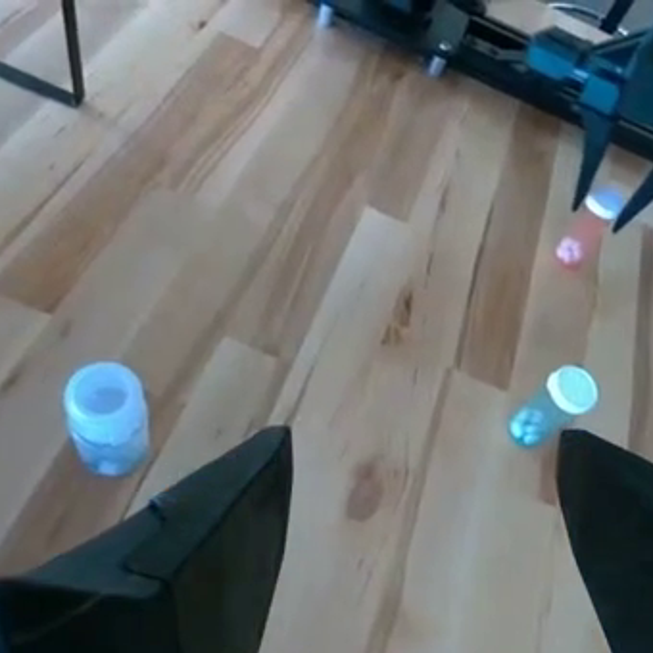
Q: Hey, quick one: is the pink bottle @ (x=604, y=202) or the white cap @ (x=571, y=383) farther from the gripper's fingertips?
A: The pink bottle.
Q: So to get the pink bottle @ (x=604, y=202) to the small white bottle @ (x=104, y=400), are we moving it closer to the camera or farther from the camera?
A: Closer.
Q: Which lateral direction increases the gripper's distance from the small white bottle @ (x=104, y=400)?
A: Right.
